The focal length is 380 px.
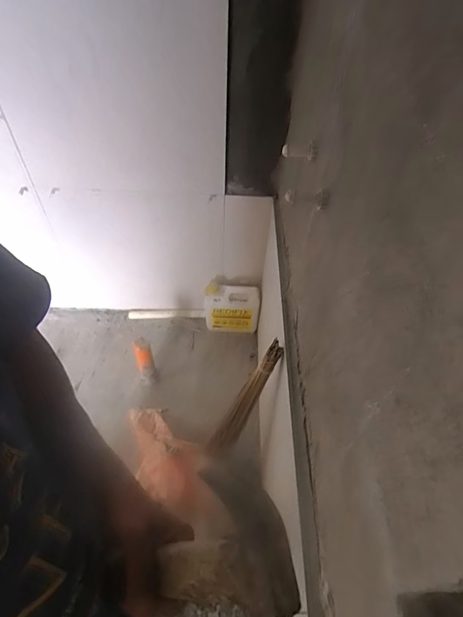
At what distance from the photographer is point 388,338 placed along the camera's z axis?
365mm

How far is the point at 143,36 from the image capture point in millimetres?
949

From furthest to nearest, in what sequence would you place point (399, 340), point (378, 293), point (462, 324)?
point (378, 293), point (399, 340), point (462, 324)

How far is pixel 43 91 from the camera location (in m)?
1.055

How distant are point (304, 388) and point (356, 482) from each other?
30.7 centimetres

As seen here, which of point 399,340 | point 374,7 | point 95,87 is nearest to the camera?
point 399,340

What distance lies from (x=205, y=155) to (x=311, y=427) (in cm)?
86.6

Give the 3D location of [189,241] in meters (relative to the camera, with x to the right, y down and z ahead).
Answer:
(-0.161, -0.253, 1.450)

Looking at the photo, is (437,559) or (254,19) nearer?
(437,559)

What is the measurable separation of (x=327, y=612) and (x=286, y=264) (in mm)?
775

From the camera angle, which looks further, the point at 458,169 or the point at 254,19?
the point at 254,19

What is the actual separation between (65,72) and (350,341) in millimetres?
1044

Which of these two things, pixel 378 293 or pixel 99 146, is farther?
pixel 99 146

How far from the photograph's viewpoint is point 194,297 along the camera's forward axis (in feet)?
5.419

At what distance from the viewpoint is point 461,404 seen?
254 mm

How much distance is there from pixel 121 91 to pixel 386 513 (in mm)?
1142

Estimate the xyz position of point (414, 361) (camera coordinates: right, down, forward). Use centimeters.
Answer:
(15.6, 4.5, 32.6)

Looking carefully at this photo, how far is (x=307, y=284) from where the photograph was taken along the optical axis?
0.855m

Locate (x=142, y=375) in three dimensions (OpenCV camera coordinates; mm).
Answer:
(-357, 270, 1535)

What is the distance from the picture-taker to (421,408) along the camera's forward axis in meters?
0.305

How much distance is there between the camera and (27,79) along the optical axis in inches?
40.54

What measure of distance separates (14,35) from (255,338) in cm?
126.8

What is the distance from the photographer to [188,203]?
51.73 inches
